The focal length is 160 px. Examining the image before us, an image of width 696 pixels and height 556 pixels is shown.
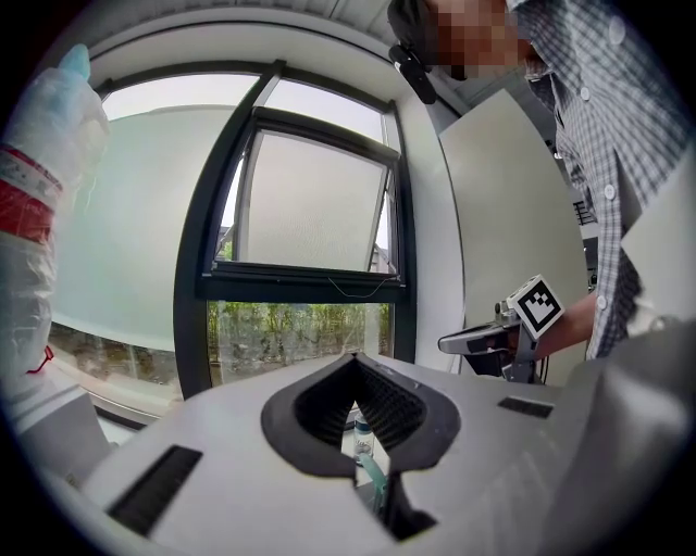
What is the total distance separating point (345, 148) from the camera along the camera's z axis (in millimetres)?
784

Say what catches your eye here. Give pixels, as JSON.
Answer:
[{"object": "teal handle", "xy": [373, 472]}]

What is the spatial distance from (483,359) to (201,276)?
74.5cm

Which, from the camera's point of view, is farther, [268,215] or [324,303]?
[268,215]

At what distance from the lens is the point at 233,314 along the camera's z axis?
0.58 meters

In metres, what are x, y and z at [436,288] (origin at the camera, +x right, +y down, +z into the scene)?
(0.383, 0.050, 0.672)

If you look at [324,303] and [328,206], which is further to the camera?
[328,206]

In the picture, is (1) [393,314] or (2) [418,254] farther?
(1) [393,314]

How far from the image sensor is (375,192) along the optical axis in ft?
3.08

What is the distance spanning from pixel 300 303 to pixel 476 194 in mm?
795

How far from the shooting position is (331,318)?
0.77 m

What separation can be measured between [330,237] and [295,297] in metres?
0.39

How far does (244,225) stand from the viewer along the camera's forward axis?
2.275 feet

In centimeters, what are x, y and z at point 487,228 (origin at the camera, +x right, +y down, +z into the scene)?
(49.1, -17.3, 47.0)

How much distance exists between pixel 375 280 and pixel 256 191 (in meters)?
0.71

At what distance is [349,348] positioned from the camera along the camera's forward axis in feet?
2.67

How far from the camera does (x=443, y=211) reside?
64.7 centimetres

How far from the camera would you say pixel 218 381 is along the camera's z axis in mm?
502
